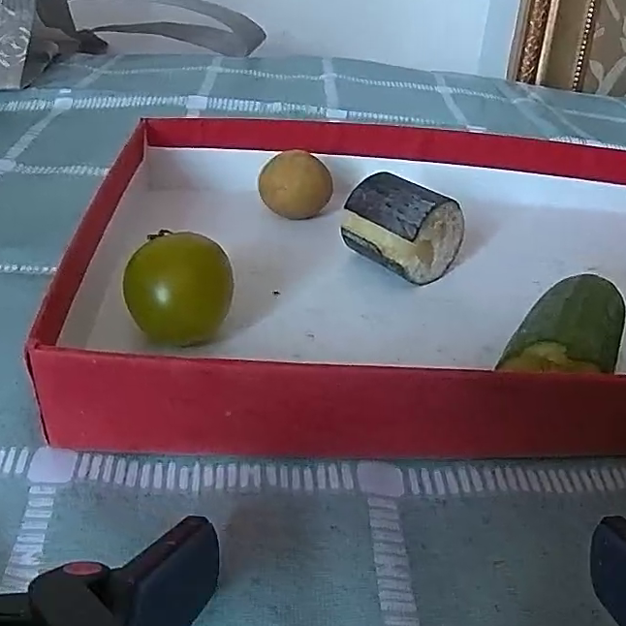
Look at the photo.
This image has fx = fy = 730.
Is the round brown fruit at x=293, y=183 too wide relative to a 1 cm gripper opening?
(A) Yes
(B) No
A
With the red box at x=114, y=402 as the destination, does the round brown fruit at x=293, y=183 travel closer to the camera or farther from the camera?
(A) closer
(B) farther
A
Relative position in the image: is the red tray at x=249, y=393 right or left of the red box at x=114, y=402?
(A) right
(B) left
A
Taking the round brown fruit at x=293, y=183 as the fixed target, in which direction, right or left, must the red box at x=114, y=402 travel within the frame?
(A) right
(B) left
A
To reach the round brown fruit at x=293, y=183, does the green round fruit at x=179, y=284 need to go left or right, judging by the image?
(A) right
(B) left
A
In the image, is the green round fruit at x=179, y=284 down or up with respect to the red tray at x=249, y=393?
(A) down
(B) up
B
